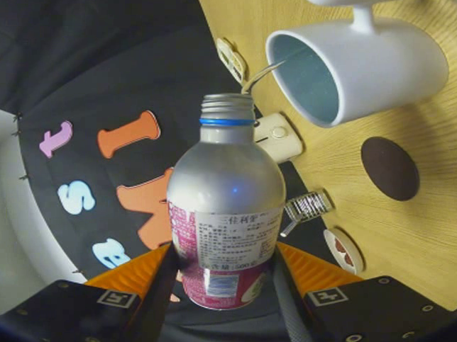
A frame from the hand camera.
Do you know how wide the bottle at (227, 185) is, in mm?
~57 millimetres.
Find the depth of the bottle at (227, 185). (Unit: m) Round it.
~0.10 metres.
